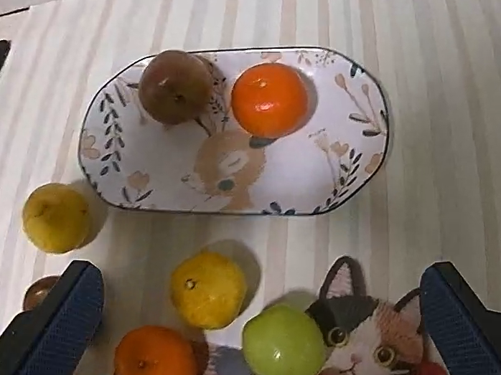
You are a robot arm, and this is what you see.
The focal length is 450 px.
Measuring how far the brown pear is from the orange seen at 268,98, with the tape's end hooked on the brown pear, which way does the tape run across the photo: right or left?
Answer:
right
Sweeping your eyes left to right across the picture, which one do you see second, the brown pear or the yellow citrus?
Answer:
the brown pear
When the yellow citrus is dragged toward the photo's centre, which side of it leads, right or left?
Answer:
right
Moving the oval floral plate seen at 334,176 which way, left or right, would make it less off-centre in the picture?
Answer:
left
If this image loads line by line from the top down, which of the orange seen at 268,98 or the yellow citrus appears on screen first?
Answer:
the orange
